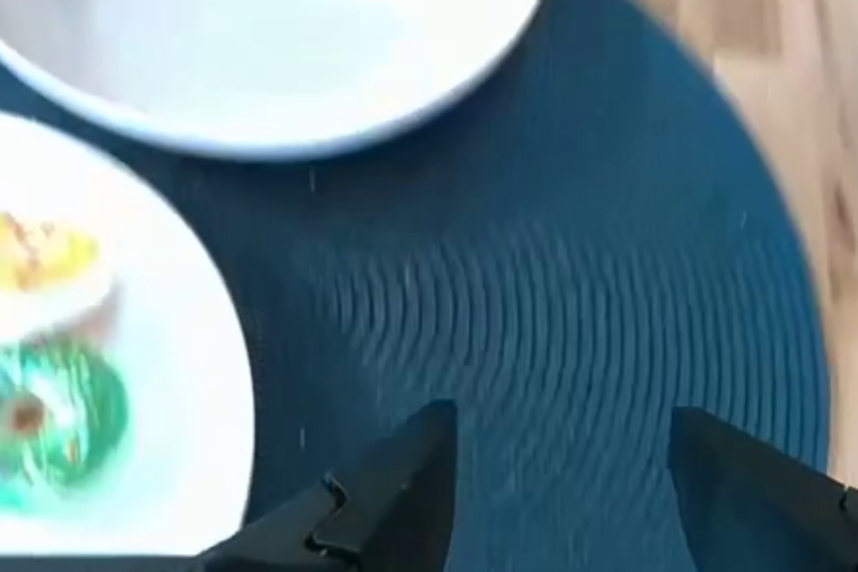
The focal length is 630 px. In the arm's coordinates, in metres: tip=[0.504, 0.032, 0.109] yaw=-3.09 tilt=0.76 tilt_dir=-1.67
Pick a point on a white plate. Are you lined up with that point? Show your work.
White plate: at (168, 380)
Where the gripper would land if it went straight down: (515, 504)
Error right in the picture ≈ -0.103 m
Error up in the picture ≈ 0.031 m
Picture right, in the arm's axes = (cos(yaw), sin(yaw)) = (cos(-3.09), sin(-3.09)) = (-0.999, -0.052)
Picture up, in the arm's axes = (-sin(yaw), cos(yaw)) = (0.052, -0.999)
Move = error right * picture right + error up * picture up = -0.103 * (-0.999, -0.052) + 0.031 * (0.052, -0.999) = (0.105, -0.026) m
Goal = tip + move = (0.504, 0.032) + (0.105, -0.026) = (0.609, 0.006) m
Distance to move = sqrt(0.105^2 + (-0.026)^2) = 0.108 m
Lined up (within 0.02 m)? 0.108 >= 0.02, so no
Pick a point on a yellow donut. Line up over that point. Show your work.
Yellow donut: at (6, 263)
Where the gripper would land if it went straight down: (515, 504)
Error right in the picture ≈ -0.143 m
Error up in the picture ≈ 0.057 m
Picture right, in the arm's axes = (cos(yaw), sin(yaw)) = (cos(-3.09), sin(-3.09)) = (-0.999, -0.052)
Picture up, in the arm's axes = (-sin(yaw), cos(yaw)) = (0.052, -0.999)
Move = error right * picture right + error up * picture up = -0.143 * (-0.999, -0.052) + 0.057 * (0.052, -0.999) = (0.146, -0.050) m
Goal = tip + move = (0.504, 0.032) + (0.146, -0.050) = (0.650, -0.018) m
Distance to move = sqrt(0.146^2 + (-0.050)^2) = 0.154 m
Lined up to begin with (within 0.02 m)? 0.154 >= 0.02, so no
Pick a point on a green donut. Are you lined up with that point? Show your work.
Green donut: at (20, 419)
Where the gripper would land if it went straight down: (515, 504)
Error right in the picture ≈ -0.131 m
Error up in the picture ≈ 0.016 m
Picture right, in the arm's axes = (cos(yaw), sin(yaw)) = (cos(-3.09), sin(-3.09)) = (-0.999, -0.052)
Picture up, in the arm's axes = (-sin(yaw), cos(yaw)) = (0.052, -0.999)
Move = error right * picture right + error up * picture up = -0.131 * (-0.999, -0.052) + 0.016 * (0.052, -0.999) = (0.132, -0.009) m
Goal = tip + move = (0.504, 0.032) + (0.132, -0.009) = (0.636, 0.023) m
Distance to move = sqrt(0.132^2 + (-0.009)^2) = 0.132 m
Lined up (within 0.02 m)? 0.132 >= 0.02, so no
